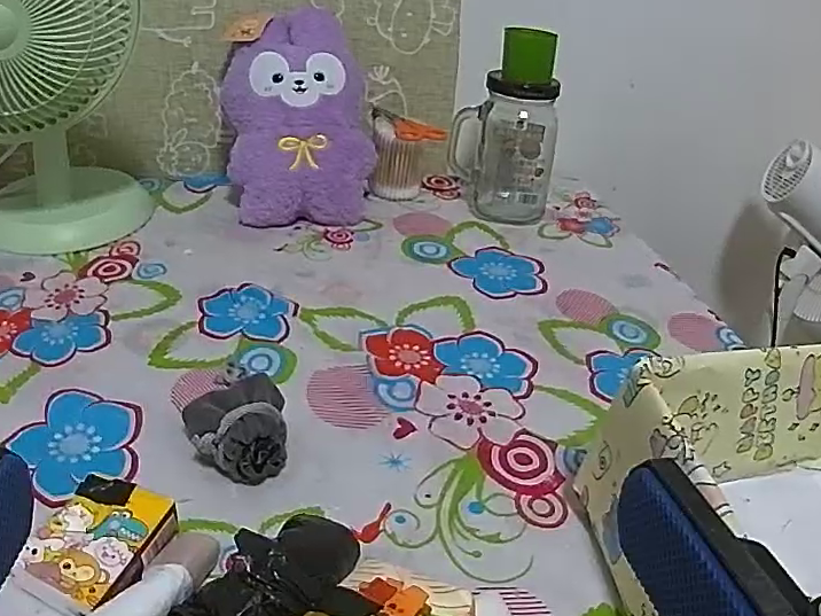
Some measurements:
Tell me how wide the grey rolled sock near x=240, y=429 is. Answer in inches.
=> roughly 2 in
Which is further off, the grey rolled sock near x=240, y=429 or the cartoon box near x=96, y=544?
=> The grey rolled sock is farther.
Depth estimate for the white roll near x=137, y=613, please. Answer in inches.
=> I'd estimate 10 in.
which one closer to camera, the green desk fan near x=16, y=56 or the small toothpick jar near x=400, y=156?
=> It looks like the green desk fan is nearer.
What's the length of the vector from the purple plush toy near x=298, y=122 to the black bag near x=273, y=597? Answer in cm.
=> approx 46 cm
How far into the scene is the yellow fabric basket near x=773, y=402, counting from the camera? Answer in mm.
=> 318 mm or so.
